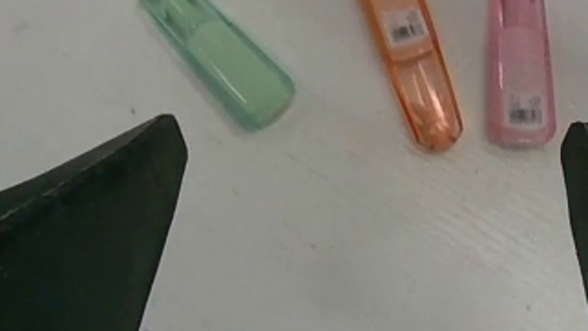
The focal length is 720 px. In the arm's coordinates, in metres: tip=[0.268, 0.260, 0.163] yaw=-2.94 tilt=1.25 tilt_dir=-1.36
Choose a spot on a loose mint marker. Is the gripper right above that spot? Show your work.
Loose mint marker: at (218, 74)
Spot straight below the gripper: (395, 232)
Gap right in the picture ≈ -0.073 m
Gap up in the picture ≈ 0.062 m
Picture right, in the arm's axes = (cos(yaw), sin(yaw)) = (cos(-2.94), sin(-2.94)) = (-0.980, -0.200)
Picture up, in the arm's axes = (-sin(yaw), cos(yaw)) = (0.200, -0.980)
Move = gap right * picture right + gap up * picture up = -0.073 * (-0.980, -0.200) + 0.062 * (0.200, -0.980) = (0.084, -0.046) m
New position = tip + move = (0.268, 0.260) + (0.084, -0.046) = (0.352, 0.214) m
Length of the move = sqrt(0.084^2 + (-0.046)^2) = 0.096 m
Lined up (within 0.02 m)? 0.096 >= 0.02, so no
